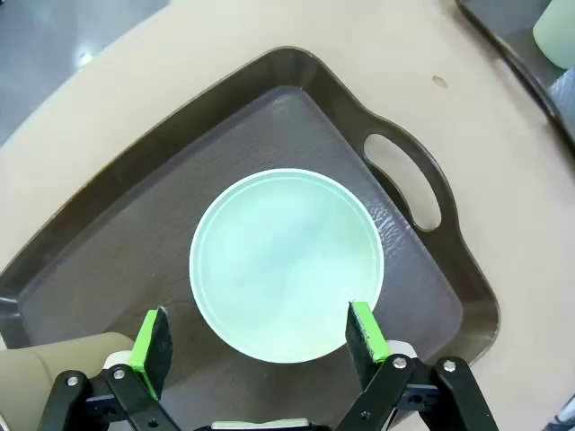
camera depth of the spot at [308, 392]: 226 millimetres
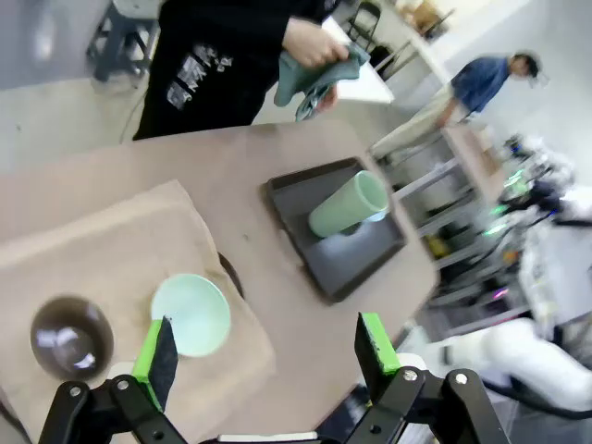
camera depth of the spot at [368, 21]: 3371 millimetres
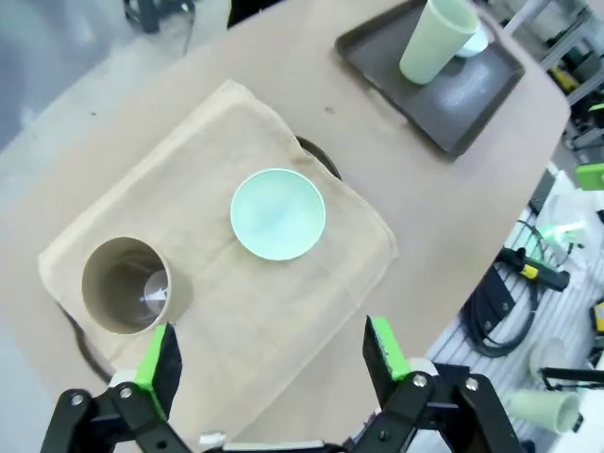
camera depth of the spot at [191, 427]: 379 millimetres
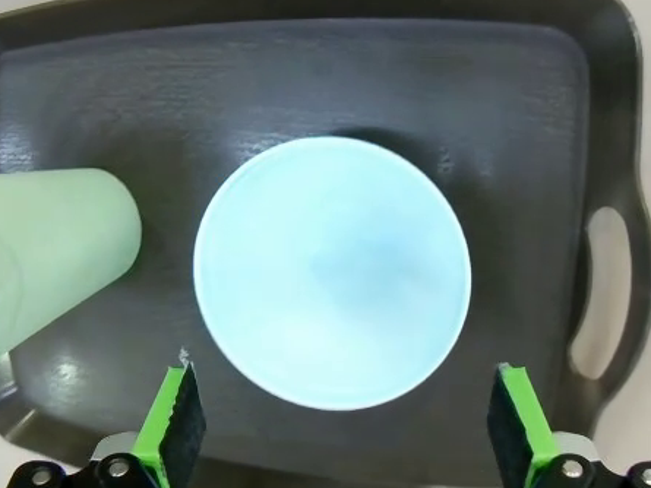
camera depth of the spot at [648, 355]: 245 millimetres
